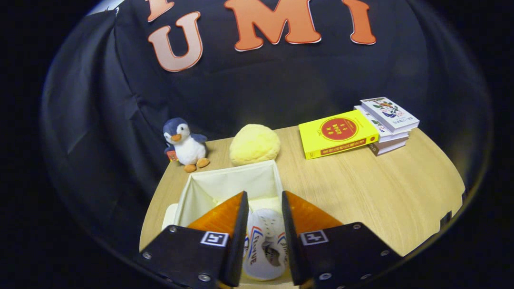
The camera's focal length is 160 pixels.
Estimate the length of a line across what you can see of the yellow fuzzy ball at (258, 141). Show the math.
Actual size ~ 15.7 cm
Endpoints: (230, 147), (278, 138)
Apparent size = sqrt((278 - 230)**2 + (147 - 138)**2) = 49 px
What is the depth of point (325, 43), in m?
0.530
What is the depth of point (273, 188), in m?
0.337
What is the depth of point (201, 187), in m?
0.337
